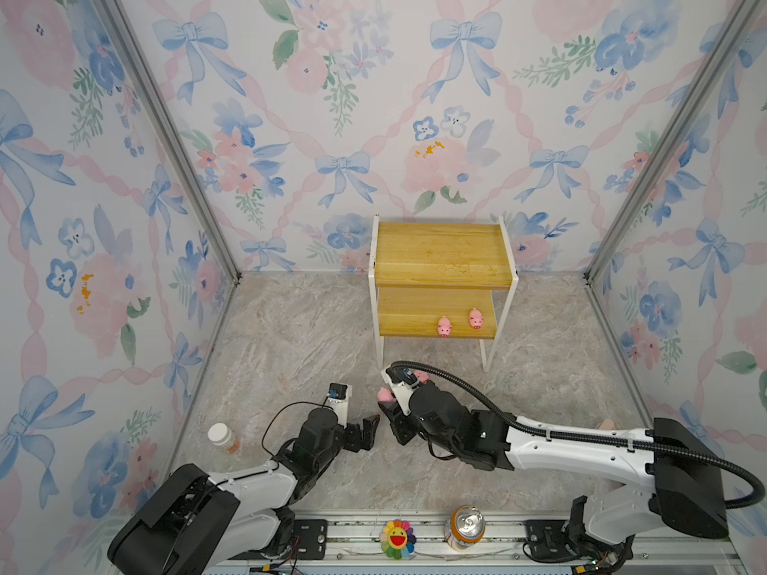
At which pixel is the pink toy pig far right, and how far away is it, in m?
(476, 317), 0.884 m
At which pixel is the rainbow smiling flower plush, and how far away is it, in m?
(398, 538), 0.753 m
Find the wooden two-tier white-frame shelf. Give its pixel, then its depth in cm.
(431, 280), 75.9 cm
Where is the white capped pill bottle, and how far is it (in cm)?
(220, 434), 81.9 cm
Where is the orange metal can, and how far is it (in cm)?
(466, 528), 67.3 cm
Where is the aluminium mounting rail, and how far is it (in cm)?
(367, 552), 74.7 cm
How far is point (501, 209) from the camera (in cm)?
107.3
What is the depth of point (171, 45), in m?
0.77
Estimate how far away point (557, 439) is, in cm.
50.5
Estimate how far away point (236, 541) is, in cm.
55.2
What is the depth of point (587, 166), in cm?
96.8
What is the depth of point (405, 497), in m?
0.81
